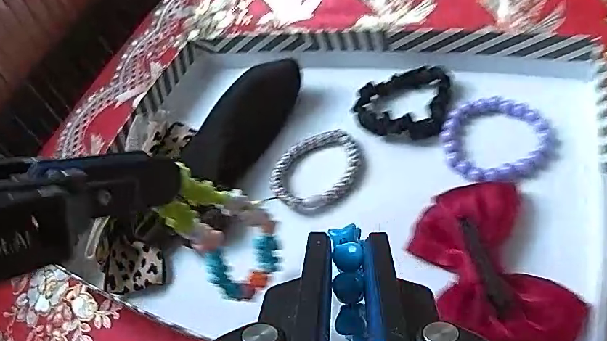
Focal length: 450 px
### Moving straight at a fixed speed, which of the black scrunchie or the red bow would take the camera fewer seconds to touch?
The red bow

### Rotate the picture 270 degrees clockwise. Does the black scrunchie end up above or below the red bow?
Below

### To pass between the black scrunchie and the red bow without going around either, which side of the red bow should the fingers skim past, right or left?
Left

